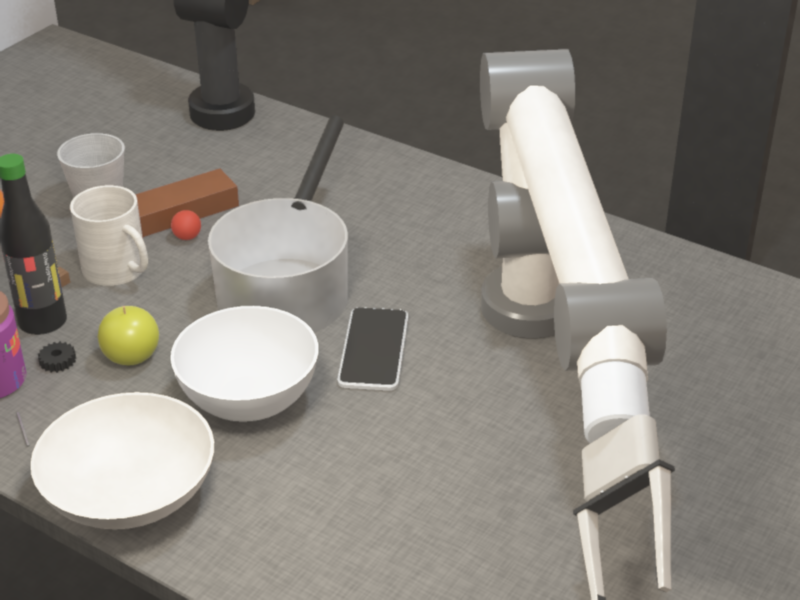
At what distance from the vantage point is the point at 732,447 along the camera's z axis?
5.027 ft

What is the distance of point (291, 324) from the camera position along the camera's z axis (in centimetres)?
161.5

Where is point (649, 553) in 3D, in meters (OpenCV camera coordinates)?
(0.254, 0.258, 1.410)

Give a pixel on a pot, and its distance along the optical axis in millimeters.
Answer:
(285, 250), 1804 millimeters

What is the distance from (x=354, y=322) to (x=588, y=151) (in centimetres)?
176.4

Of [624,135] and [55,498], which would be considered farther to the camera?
[624,135]

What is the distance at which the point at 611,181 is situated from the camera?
3236 millimetres

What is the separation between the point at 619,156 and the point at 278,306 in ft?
6.016

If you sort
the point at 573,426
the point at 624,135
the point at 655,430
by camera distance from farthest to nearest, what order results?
1. the point at 624,135
2. the point at 573,426
3. the point at 655,430

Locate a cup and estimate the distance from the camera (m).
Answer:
(92, 161), 1.927 m

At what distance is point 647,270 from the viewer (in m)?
1.795

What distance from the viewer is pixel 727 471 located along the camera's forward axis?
1503mm

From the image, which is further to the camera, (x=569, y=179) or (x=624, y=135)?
(x=624, y=135)

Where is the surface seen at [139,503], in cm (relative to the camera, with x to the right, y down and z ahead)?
(-27.5, 21.5, 146.3)

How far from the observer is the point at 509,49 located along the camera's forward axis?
3.764 meters

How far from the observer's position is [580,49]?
376.2cm

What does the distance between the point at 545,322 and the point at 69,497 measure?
0.591m

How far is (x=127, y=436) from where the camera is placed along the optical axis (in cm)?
152.8

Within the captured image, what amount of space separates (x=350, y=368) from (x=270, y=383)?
9.5 centimetres
